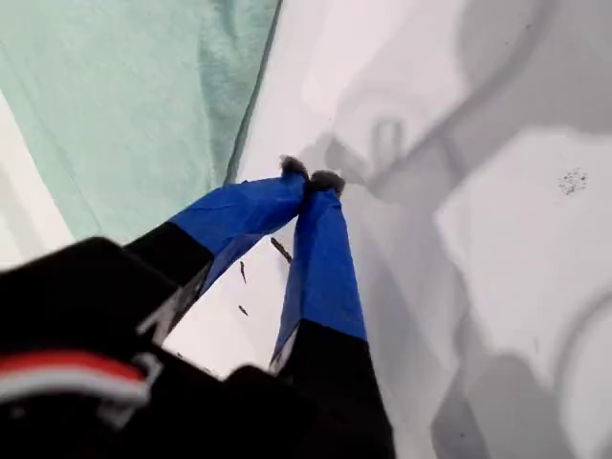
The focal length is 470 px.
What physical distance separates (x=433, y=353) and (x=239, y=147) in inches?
4.45

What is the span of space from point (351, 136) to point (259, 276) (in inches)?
3.39

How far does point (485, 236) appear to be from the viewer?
5.83 inches

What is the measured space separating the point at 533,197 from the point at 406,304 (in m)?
0.058

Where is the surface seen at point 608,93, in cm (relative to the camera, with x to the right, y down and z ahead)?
(7.6, -3.4, 11.8)

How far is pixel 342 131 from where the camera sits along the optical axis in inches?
6.66

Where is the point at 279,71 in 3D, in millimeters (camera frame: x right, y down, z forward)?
(-9, -60, 179)

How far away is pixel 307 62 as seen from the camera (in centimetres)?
17.2

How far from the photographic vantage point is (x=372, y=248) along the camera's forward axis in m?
0.175

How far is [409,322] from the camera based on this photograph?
17.3 cm

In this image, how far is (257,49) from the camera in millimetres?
177

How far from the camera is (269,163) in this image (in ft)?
0.633

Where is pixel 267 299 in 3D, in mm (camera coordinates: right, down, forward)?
(-17, 33, 223)

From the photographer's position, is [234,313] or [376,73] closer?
[376,73]

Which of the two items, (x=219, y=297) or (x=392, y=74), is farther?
(x=219, y=297)

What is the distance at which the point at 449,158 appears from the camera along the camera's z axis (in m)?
0.149

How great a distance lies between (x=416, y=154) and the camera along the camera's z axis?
0.509ft

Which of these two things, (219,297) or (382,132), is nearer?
(382,132)

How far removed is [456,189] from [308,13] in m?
0.080

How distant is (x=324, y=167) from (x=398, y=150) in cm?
3.1

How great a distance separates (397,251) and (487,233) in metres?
0.032
